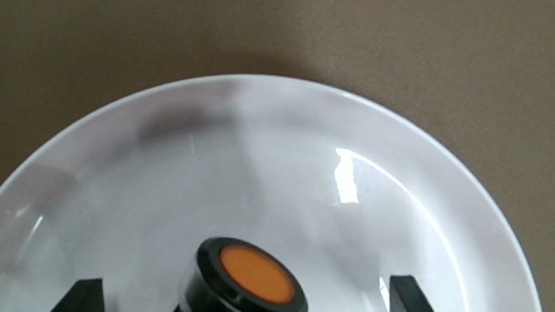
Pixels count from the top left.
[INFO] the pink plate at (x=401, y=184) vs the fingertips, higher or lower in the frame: higher
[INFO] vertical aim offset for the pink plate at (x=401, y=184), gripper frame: 3.6 cm up
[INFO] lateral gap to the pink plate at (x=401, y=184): 5.0 cm right
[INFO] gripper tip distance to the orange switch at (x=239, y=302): 4.3 cm
